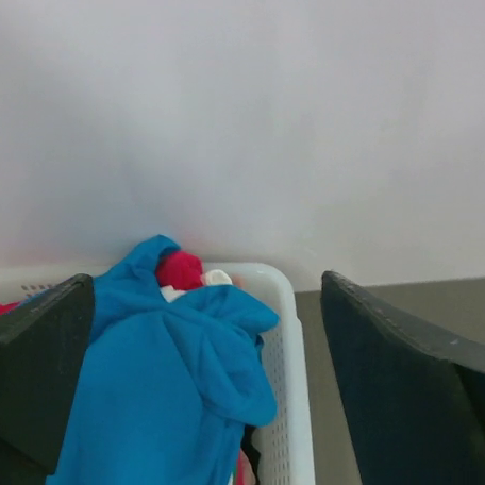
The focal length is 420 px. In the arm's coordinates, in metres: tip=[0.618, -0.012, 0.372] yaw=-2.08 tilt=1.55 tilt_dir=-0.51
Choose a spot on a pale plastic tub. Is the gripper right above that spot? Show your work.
Pale plastic tub: pixel (284, 442)
Spot straight below the gripper: (252, 455)
Gap right in the picture ≈ 0.029 m
Gap up in the picture ≈ -0.001 m
Picture right, in the arm's axes = (cos(yaw), sin(yaw)) = (cos(-2.08), sin(-2.08)) = (-0.487, -0.873)
Picture up, in the arm's axes = (-sin(yaw), cos(yaw)) = (0.873, -0.487)
Move = gap right × picture right + gap up × picture up = 0.029 × (-0.487, -0.873) + (-0.001) × (0.873, -0.487) = (-0.015, -0.025) m
New position = tip + move = (0.618, -0.012) + (-0.015, -0.025) = (0.603, -0.037) m
Length of the move = √((-0.015)² + (-0.025)²) = 0.029 m
Lined up (within 0.02 m)? 0.029 ≥ 0.02, so no
